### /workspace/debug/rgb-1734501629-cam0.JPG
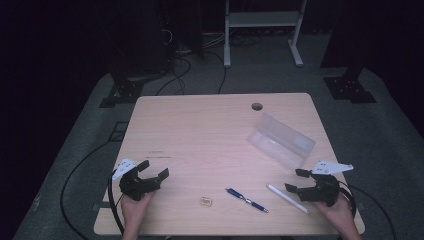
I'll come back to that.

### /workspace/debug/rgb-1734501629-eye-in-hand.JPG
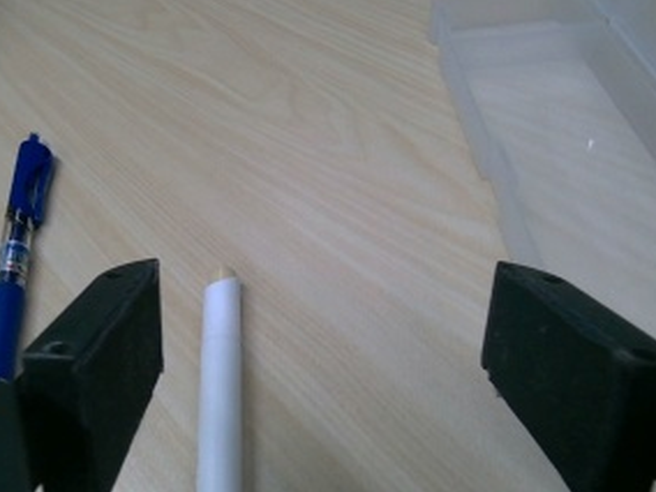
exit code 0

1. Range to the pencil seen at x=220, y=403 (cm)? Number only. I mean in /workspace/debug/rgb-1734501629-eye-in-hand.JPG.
14.5
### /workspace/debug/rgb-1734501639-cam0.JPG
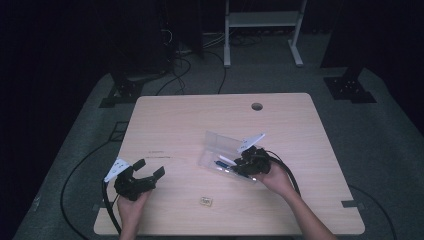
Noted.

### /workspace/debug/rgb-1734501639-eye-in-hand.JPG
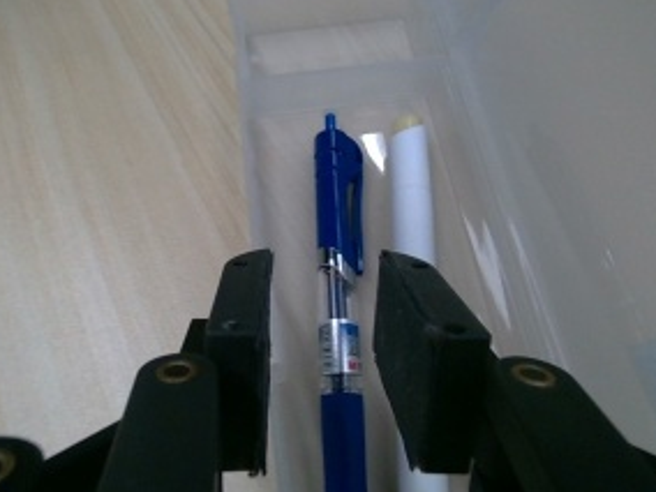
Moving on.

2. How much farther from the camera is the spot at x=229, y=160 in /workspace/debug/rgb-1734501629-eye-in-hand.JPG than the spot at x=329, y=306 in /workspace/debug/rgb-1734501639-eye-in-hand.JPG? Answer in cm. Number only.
7.7
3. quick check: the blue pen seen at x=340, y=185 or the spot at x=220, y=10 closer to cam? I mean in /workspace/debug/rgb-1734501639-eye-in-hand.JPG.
blue pen seen at x=340, y=185
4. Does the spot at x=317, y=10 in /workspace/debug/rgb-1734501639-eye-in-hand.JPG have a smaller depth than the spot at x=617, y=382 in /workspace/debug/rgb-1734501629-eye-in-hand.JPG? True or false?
False
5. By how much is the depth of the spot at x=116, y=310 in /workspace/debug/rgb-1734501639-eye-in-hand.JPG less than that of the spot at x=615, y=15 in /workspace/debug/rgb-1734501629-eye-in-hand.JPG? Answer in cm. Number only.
10.5
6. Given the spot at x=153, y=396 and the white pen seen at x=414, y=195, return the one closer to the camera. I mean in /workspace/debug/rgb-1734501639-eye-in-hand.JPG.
spot at x=153, y=396
